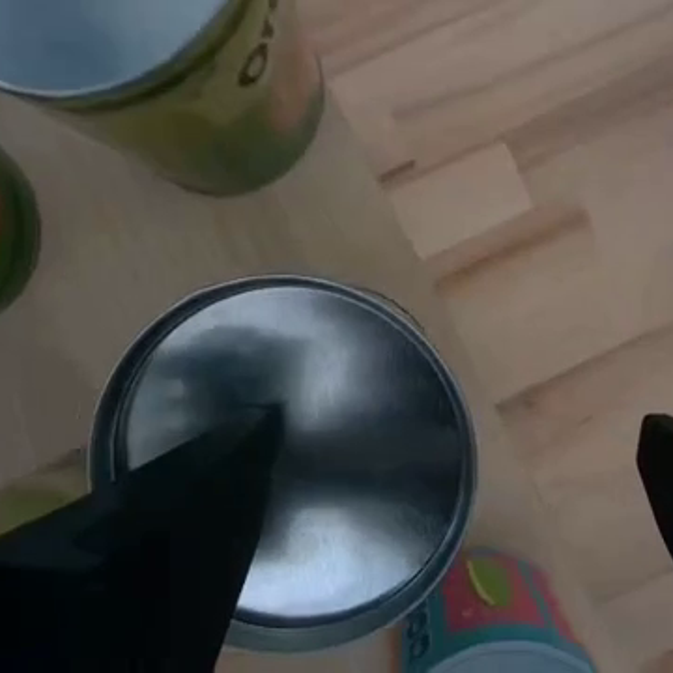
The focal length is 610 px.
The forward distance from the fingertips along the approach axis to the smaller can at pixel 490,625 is 31 mm.
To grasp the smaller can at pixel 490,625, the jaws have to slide right.
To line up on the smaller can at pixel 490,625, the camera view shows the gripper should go down.
